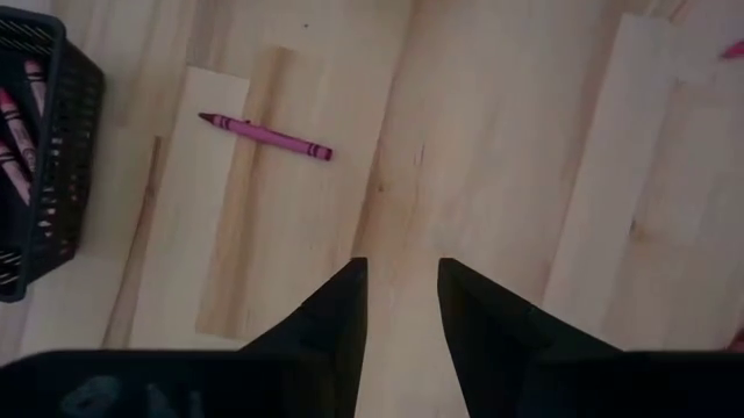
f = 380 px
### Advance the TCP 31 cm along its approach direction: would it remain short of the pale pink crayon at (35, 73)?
no

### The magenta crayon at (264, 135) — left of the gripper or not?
yes

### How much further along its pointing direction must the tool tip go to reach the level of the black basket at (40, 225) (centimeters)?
It's 10 cm.

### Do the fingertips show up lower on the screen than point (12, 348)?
No.

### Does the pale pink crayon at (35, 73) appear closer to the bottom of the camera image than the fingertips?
No.

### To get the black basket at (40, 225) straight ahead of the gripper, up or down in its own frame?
In the gripper frame, pointing straight at the black basket at (40, 225) requires the gripper to move down.

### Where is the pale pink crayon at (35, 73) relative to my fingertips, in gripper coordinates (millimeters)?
Go 228 mm left, 58 mm up and 158 mm forward.

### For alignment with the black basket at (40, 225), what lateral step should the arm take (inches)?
I'd say 8 in left.

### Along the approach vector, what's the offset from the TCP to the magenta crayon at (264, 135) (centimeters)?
15 cm more.

